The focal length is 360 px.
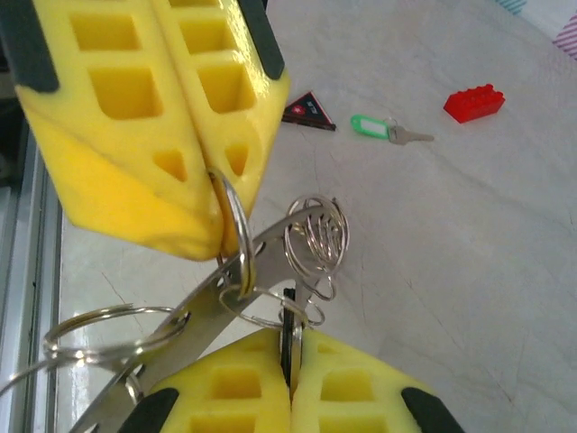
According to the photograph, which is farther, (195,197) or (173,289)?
(173,289)

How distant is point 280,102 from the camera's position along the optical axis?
0.078m

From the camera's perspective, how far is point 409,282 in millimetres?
282

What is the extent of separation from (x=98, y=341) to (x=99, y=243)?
0.255ft

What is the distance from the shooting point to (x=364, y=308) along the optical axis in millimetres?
265

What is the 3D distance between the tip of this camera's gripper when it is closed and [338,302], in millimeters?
179

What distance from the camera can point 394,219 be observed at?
1.042ft

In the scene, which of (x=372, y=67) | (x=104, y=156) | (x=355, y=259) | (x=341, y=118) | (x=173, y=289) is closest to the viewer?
(x=104, y=156)

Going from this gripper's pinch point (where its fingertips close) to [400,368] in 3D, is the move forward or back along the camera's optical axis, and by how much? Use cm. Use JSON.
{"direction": "forward", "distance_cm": 14.9}

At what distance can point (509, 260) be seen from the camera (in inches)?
11.95

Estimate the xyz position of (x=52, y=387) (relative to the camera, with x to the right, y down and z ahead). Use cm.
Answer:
(-14.2, 10.4, 21.5)

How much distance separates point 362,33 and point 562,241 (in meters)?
0.377

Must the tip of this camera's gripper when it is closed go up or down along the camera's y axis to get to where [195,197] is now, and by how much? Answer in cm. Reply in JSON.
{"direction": "up", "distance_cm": 3.9}

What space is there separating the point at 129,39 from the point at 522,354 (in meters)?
0.307

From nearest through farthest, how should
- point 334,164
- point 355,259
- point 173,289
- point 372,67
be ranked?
point 173,289 < point 355,259 < point 334,164 < point 372,67

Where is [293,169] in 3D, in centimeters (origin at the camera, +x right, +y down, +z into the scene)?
(0.9, -4.7, 34.1)

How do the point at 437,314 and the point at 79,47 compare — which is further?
the point at 437,314

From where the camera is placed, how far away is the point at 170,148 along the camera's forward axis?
62mm

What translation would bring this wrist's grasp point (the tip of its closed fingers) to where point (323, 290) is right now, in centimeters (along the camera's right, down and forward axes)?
(2.8, 2.1, 17.7)

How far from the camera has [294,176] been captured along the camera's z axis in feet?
1.104

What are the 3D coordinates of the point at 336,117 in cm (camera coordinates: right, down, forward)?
(5.8, -11.1, 39.4)

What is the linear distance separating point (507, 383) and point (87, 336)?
0.940ft

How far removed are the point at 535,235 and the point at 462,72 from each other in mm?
266

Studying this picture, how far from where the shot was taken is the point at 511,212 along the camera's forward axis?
33.7 cm

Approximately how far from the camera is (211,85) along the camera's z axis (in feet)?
0.241

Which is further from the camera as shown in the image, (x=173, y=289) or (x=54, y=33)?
(x=173, y=289)

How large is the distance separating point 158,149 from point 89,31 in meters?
0.027
